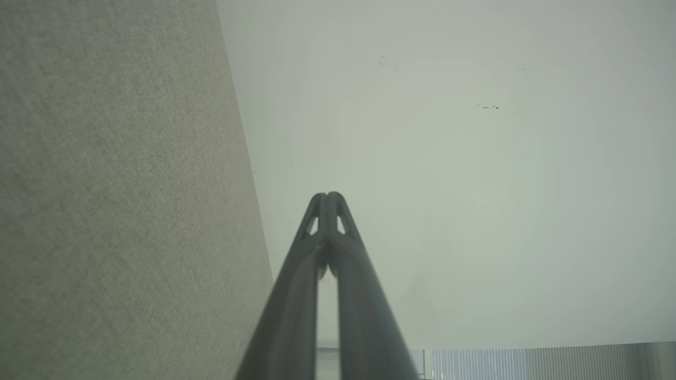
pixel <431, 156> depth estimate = 25 inches
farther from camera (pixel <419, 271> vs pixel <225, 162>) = pixel <419, 271>
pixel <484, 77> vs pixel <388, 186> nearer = pixel <484, 77>
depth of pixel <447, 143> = 24 inches
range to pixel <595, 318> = 33 inches
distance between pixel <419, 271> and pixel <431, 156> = 17 inches
